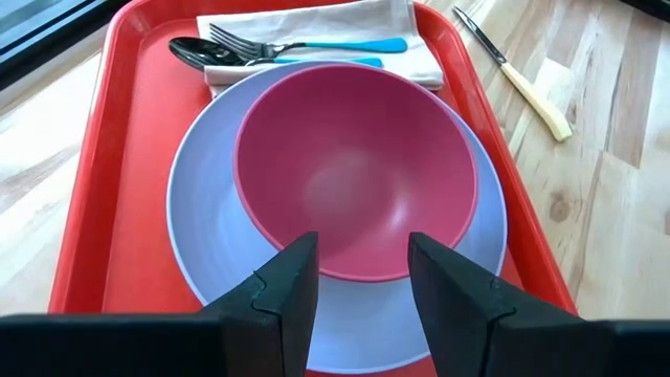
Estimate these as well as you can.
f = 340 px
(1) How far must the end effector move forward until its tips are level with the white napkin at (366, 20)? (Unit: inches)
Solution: 13 inches
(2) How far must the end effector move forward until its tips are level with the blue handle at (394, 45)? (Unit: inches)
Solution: 12 inches
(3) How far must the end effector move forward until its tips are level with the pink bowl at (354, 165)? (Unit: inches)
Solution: 7 inches
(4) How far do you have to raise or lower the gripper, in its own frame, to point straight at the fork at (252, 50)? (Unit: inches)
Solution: Up: 3 inches
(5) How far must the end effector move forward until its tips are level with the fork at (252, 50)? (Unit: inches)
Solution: 10 inches
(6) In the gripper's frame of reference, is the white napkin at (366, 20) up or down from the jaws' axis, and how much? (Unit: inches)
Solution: Up: 4 inches
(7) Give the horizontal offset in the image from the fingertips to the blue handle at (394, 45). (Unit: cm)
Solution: Right: 5 centimeters
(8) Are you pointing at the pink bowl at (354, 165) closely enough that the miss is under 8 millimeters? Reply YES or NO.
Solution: NO
